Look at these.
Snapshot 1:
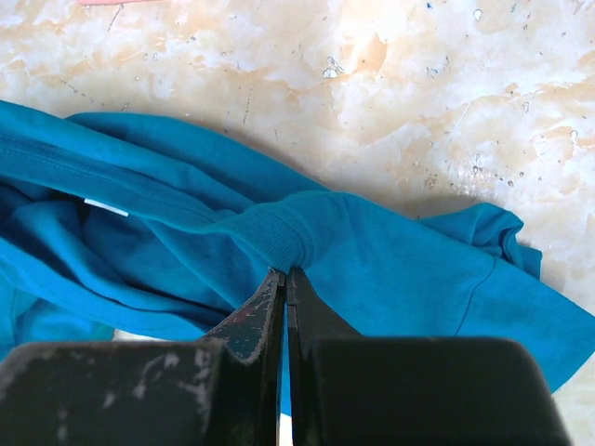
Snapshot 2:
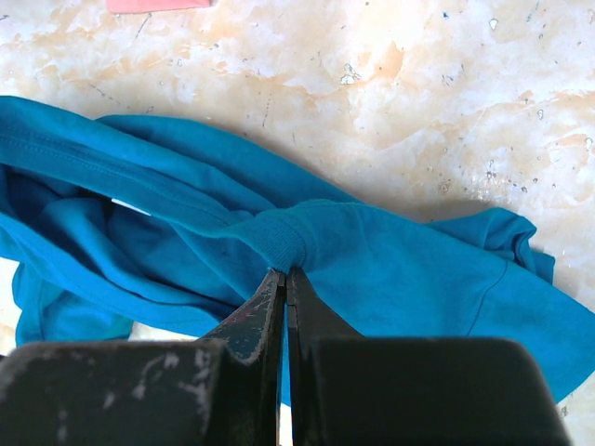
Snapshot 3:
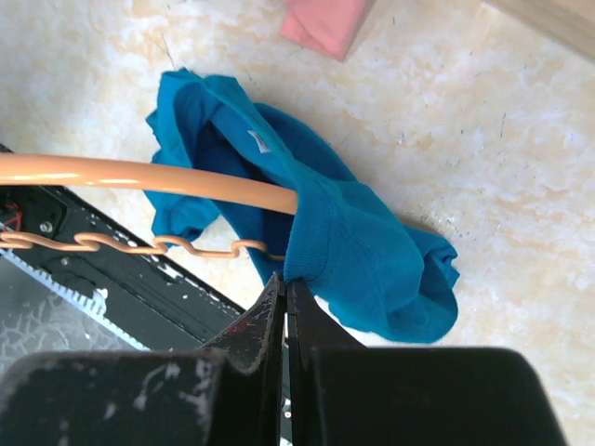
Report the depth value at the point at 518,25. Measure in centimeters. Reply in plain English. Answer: By my estimate, the point at 518,25 is 34.9 centimetres from the camera.
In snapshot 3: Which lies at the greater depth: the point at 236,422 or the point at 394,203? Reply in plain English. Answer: Of the point at 236,422 and the point at 394,203, the one sitting further away is the point at 394,203.
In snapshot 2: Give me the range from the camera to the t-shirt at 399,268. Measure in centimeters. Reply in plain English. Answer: The camera sees the t-shirt at 399,268 at a depth of 19.7 centimetres.
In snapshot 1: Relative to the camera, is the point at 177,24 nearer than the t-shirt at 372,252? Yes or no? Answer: No.
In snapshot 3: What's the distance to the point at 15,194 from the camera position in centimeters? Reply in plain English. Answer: The distance from the camera to the point at 15,194 comes out to 46.8 centimetres.
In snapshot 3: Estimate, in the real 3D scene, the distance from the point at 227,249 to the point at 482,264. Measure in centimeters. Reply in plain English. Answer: The real-world distance between the point at 227,249 and the point at 482,264 is approximately 29.1 centimetres.
